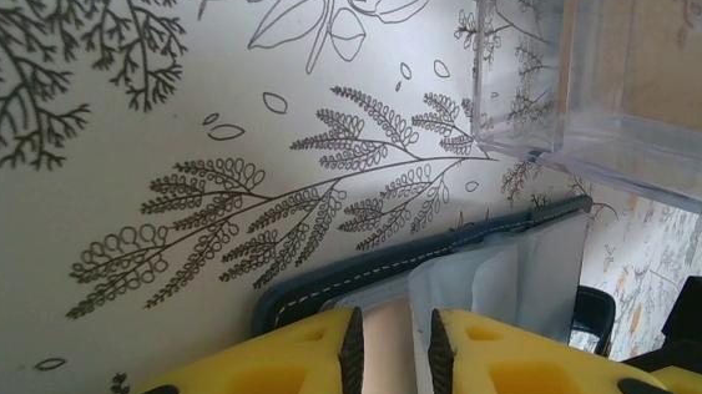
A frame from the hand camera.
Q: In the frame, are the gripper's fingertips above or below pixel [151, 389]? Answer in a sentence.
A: In the frame, the gripper's fingertips are above pixel [151, 389].
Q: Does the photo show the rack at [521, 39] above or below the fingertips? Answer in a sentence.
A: The rack at [521, 39] appears above the fingertips in the photo.
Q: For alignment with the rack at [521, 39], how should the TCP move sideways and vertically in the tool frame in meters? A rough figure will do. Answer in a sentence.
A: Shift it 0.04 m right and 0.04 m up.
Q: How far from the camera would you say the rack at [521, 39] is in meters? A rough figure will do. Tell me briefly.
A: Roughly 0.14 m.
